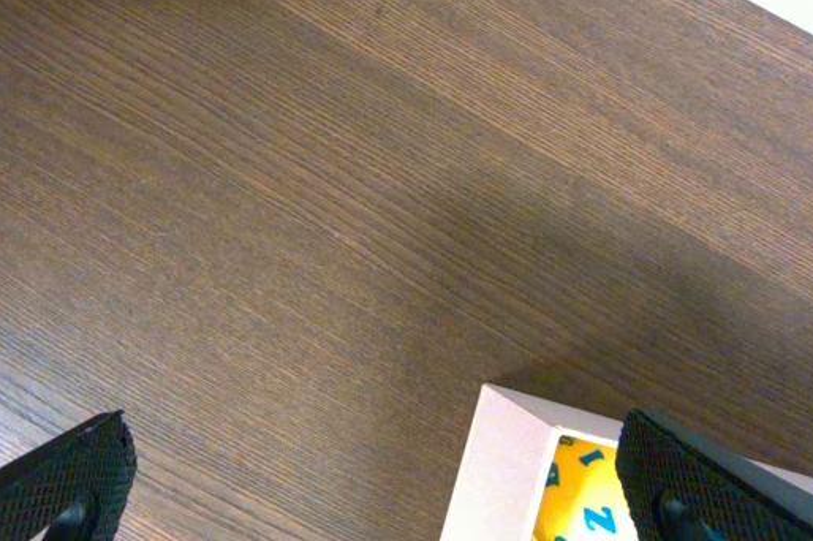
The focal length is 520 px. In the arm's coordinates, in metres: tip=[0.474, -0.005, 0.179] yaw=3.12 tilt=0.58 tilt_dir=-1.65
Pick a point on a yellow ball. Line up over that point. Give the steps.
Yellow ball: at (582, 499)
Where the gripper would land: (364, 360)
Offset right in the image ≈ 0.096 m
Offset up in the image ≈ -0.056 m
Image right, in the arm's axes = (cos(yaw), sin(yaw)) = (cos(3.12), sin(3.12)) = (-1.000, 0.022)
Image up, in the arm's axes = (-sin(yaw), cos(yaw)) = (-0.022, -1.000)
Move = offset right × image right + offset up × image up = 0.096 × (-1.000, 0.022) + (-0.056) × (-0.022, -1.000) = (-0.095, 0.058) m
New position = tip + move = (0.474, -0.005) + (-0.095, 0.058) = (0.379, 0.053) m
Distance to move = √((-0.095)² + 0.058²) = 0.111 m
Already lined up (within 0.02 m)? 0.111 ≥ 0.02, so no
